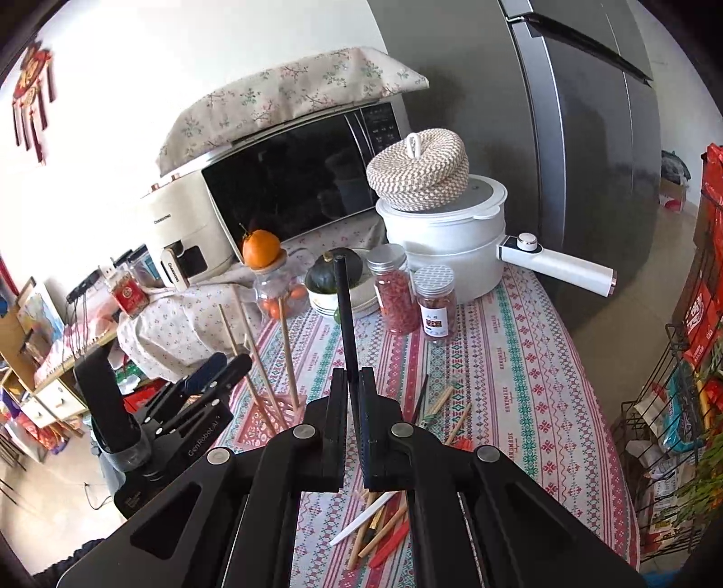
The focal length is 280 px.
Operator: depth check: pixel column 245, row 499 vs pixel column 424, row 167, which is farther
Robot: pixel column 424, row 167
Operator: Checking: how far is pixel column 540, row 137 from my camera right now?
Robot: 35 cm
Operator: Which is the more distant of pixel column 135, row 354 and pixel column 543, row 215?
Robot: pixel column 135, row 354
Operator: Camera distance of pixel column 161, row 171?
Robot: 40 cm
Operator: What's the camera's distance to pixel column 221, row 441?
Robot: 38 cm
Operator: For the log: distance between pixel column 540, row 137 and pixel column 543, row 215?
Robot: 16 cm
